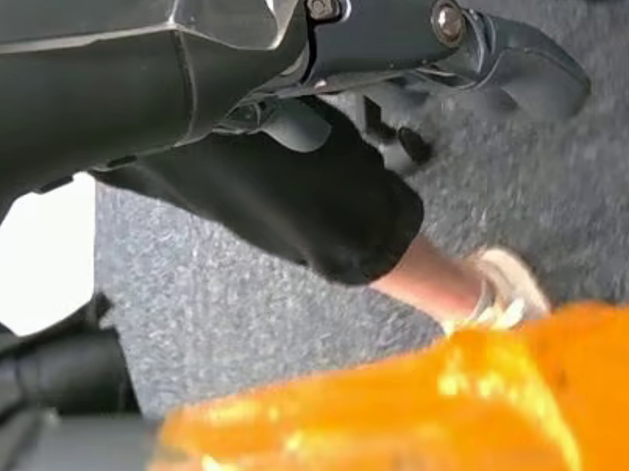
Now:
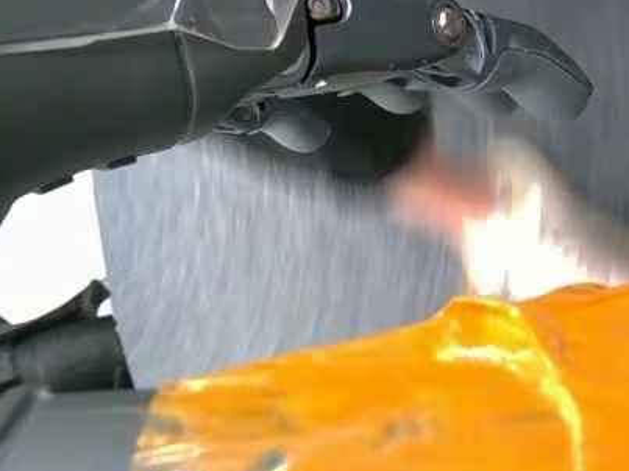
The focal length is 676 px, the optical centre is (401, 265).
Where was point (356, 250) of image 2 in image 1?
[346, 319]
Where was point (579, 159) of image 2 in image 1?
[567, 246]
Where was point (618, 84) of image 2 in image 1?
[606, 177]
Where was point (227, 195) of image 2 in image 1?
[224, 257]
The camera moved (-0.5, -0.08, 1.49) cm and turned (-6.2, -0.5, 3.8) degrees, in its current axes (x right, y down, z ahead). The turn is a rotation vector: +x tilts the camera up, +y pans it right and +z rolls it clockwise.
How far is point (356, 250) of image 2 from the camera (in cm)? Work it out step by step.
Same point in image 1: (346, 319)
Lens distortion: small
Corrected for the turn = (346, 319) rotated by (6.2, 0.5, -3.8) degrees = (353, 249)
Parallax in x = 353 - 356 = -3 px, too small to triangulate
Depth by eye ≈ 83.2 cm
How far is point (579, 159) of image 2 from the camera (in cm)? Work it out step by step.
Same point in image 1: (567, 246)
Lens distortion: small
Corrected for the turn = (567, 246) rotated by (6.2, 0.5, -3.8) degrees = (571, 161)
Parallax in x = 571 - 579 = -8 px, too small to triangulate
Depth by eye ≈ 62.8 cm
